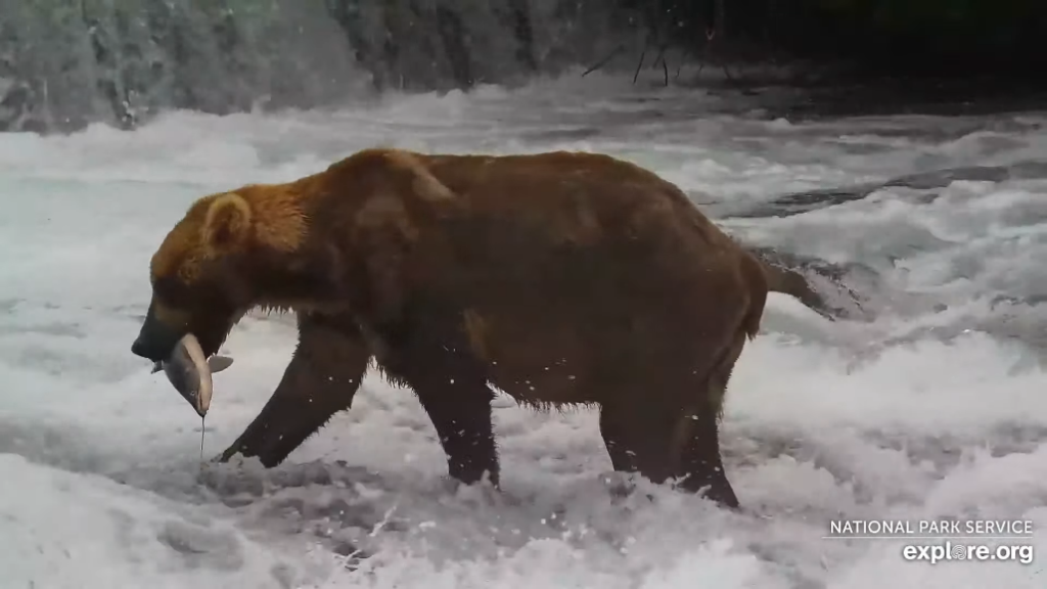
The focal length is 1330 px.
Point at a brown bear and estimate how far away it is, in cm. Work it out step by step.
Location: (478, 301)
Edges: (153, 264), (755, 332)
Apparent size = √((755 - 153)² + (332 - 264)²) = 606 px
True size ≈ 196.6 cm
Distance = focal length · true size / apparent size = 1330 · 196.6 / 606 = 431.5 cm
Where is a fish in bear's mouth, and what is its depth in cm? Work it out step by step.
Location: (191, 372)
Edges: (178, 341), (207, 414)
Apparent size = √((207 - 178)² + (414 - 341)²) = 79 px
True size ≈ 25.8 cm
Distance = focal length · true size / apparent size = 1330 · 25.8 / 79 = 434.4 cm
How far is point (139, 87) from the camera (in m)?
4.564
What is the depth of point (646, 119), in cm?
452.8
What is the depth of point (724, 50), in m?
4.579
